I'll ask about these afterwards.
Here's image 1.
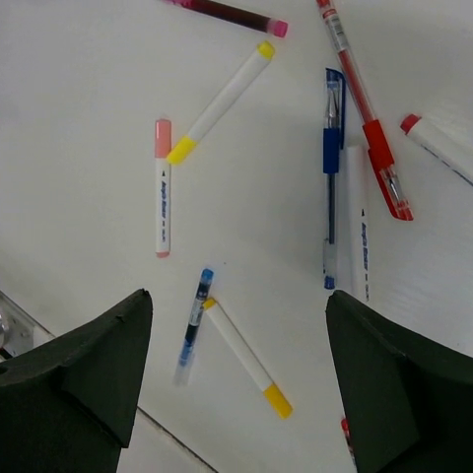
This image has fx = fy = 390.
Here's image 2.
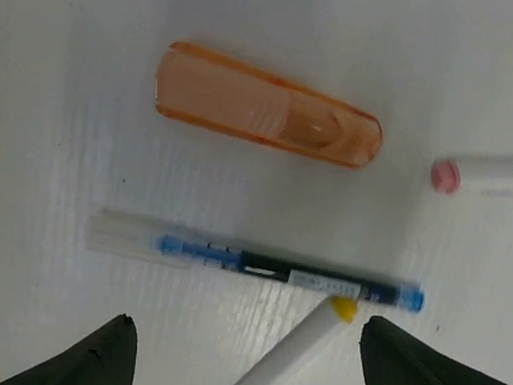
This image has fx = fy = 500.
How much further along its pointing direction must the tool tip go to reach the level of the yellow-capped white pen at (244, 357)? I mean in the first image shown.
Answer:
roughly 2.6 inches
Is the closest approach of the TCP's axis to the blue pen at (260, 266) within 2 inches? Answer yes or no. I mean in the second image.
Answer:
yes
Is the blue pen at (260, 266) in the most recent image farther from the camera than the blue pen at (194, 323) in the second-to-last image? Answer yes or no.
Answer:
no
